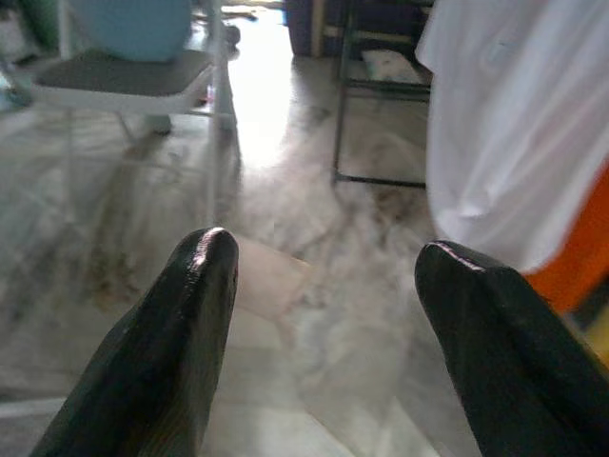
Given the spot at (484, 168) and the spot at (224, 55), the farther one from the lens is the spot at (224, 55).
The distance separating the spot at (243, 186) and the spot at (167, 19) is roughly 50 cm.
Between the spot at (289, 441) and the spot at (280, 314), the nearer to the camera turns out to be the spot at (289, 441).
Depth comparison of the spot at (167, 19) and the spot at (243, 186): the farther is the spot at (243, 186).
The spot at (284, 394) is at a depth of 78 cm.
